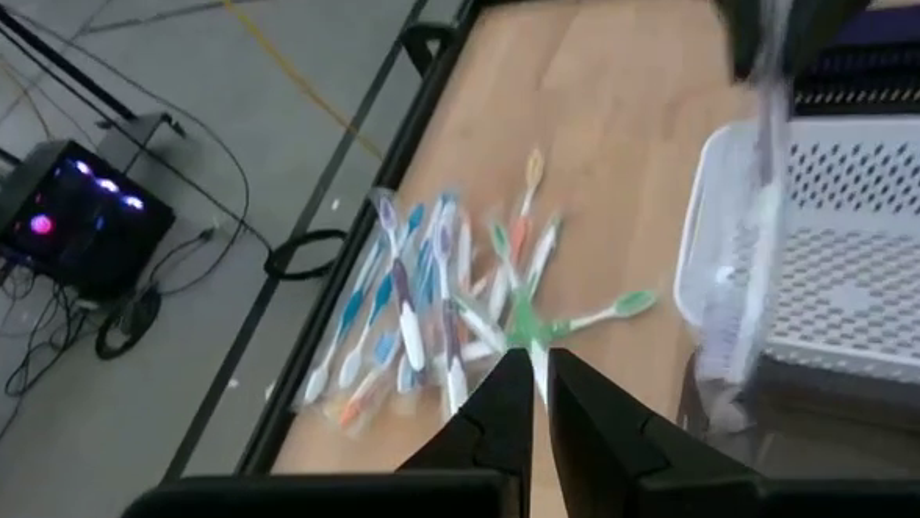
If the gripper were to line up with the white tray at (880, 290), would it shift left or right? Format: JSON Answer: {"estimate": "right"}
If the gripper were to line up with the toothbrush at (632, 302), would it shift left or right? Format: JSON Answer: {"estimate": "right"}
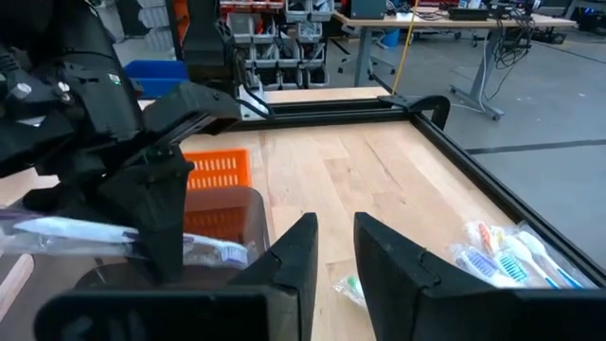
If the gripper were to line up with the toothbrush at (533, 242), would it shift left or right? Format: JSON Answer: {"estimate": "right"}
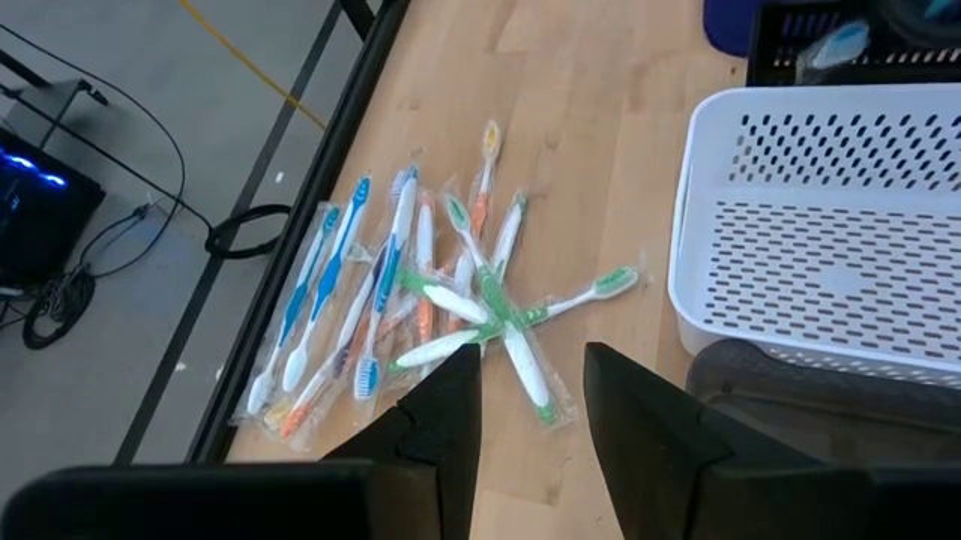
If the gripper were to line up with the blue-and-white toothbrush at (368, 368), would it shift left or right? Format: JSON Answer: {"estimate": "left"}
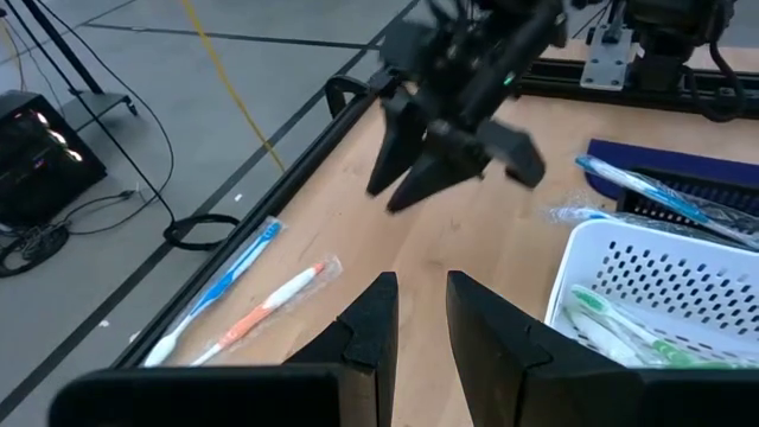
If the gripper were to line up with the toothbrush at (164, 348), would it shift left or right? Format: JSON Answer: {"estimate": "left"}
